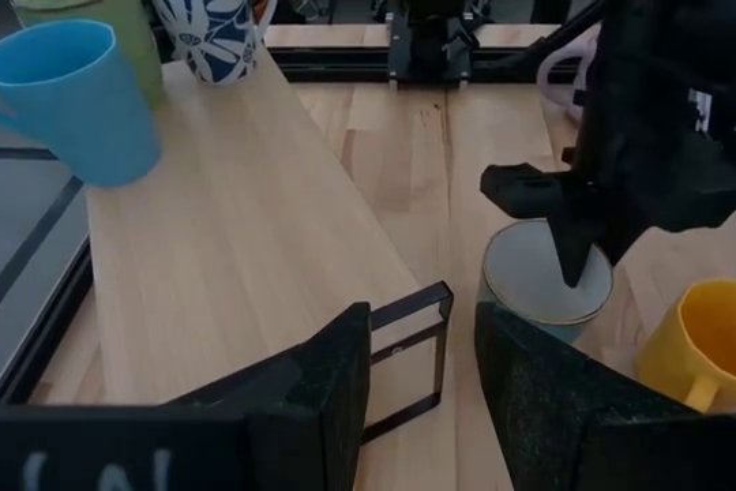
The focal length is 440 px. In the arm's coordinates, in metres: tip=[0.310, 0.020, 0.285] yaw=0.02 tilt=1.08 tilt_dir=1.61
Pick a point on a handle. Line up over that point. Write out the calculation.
Handle: at (703, 390)
Going straight down, the gripper lands at: (424, 478)
Error right in the image ~ 0.197 m
Error up in the image ~ 0.069 m
Image right, in the arm's axes = (cos(yaw), sin(yaw)) = (cos(0.02), sin(0.02)) = (1.000, 0.020)
Image up, in the arm's axes = (-sin(yaw), cos(yaw)) = (-0.020, 1.000)
Move = error right * image right + error up * image up = 0.197 * (1.000, 0.020) + 0.069 * (-0.020, 1.000) = (0.196, 0.073) m
Target = tip + move = (0.310, 0.020) + (0.196, 0.073) = (0.506, 0.093) m
Distance to move = sqrt(0.196**2 + 0.073**2) = 0.209 m
Lined up to begin with (within 0.02 m)? 0.209 >= 0.02, so no
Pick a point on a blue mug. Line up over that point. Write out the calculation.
Blue mug: at (64, 60)
Going straight down, the gripper lands at: (424, 478)
Error right in the image ~ -0.260 m
Error up in the image ~ 0.271 m
Image right, in the arm's axes = (cos(yaw), sin(yaw)) = (cos(0.02), sin(0.02)) = (1.000, 0.020)
Image up, in the arm's axes = (-sin(yaw), cos(yaw)) = (-0.020, 1.000)
Move = error right * image right + error up * image up = -0.260 * (1.000, 0.020) + 0.271 * (-0.020, 1.000) = (-0.265, 0.266) m
Target = tip + move = (0.310, 0.020) + (-0.265, 0.266) = (0.045, 0.286) m
Distance to move = sqrt((-0.265)**2 + 0.266**2) = 0.375 m
Lined up to begin with (within 0.02 m)? 0.375 >= 0.02, so no
